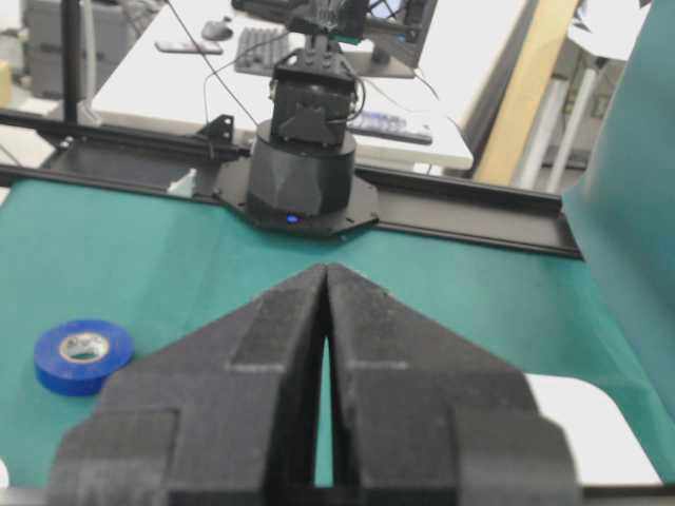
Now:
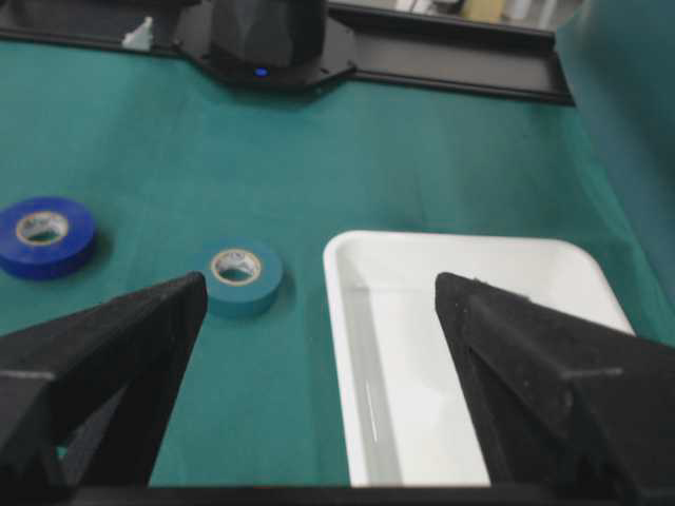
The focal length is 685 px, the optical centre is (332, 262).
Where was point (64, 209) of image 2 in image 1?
[106, 331]
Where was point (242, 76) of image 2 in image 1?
[274, 221]
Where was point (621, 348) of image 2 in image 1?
on the gripper
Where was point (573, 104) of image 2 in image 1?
[581, 259]
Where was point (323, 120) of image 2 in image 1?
[347, 264]
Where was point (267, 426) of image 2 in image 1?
out of view
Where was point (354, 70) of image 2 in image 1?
[377, 221]
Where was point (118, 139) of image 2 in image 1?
[158, 273]
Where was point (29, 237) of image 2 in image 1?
[70, 355]
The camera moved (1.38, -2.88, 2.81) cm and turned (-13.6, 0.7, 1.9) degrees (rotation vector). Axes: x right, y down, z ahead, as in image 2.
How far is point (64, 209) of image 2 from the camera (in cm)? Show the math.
Match in image 1: (106, 331)
Lens distortion: small
With the camera's turn undone = (106, 331) rotated by (13.6, -0.7, -1.9) degrees = (96, 175)
Shift in y = 175 - 209 = -34 px
Pixels from centre = 175 - 262 = -87 px
Depth = (focal length * move down - pixels from centre * move ahead) / shift = (685 * (-2.88) - (-87) * 2.81) / (-34) = (-1972.8 - (-244.47)) / (-34) = -1728.33 / (-34) = 50.8 cm
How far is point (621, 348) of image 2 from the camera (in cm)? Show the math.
Match in image 1: it moves with the camera, so can't triangulate
Depth by eye ≈ 9.8 cm
